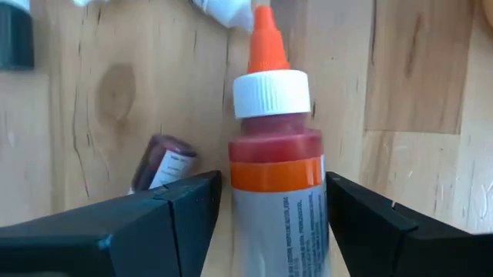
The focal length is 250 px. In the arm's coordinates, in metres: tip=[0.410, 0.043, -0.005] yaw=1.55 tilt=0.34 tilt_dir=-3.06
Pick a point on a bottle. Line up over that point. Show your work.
Bottle: pixel (276, 152)
Where the gripper would land: (274, 182)
Gap right in the image ≈ -0.001 m
Gap up in the image ≈ 0.015 m
Image right, in the arm's axes = (cos(yaw), sin(yaw)) = (cos(1.55), sin(1.55)) = (0.021, 1.000)
Image up, in the arm's axes = (-sin(yaw), cos(yaw)) = (-1.000, 0.021)
Move = gap right * image right + gap up * image up = -0.001 * (0.021, 1.000) + 0.015 * (-1.000, 0.021) = (-0.015, -0.001) m
New position = tip + move = (0.410, 0.043) + (-0.015, -0.001) = (0.395, 0.042) m
Distance to move = sqrt((-0.015)^2 + (-0.001)^2) = 0.015 m
Lined up already (within 0.02 m)? 0.015 < 0.02, so yes
